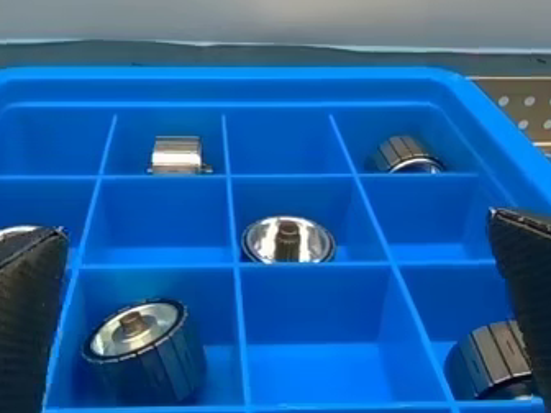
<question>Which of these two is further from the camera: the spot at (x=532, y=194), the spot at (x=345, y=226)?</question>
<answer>The spot at (x=345, y=226).</answer>
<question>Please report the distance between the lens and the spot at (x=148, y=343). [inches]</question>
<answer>About 8.0 inches.</answer>
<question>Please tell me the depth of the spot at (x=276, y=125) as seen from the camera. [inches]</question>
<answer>About 11.9 inches.</answer>
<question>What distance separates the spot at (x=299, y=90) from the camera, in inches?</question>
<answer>About 11.7 inches.</answer>
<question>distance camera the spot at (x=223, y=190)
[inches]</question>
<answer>About 10.4 inches.</answer>
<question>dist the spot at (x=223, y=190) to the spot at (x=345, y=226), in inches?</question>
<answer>About 2.2 inches.</answer>
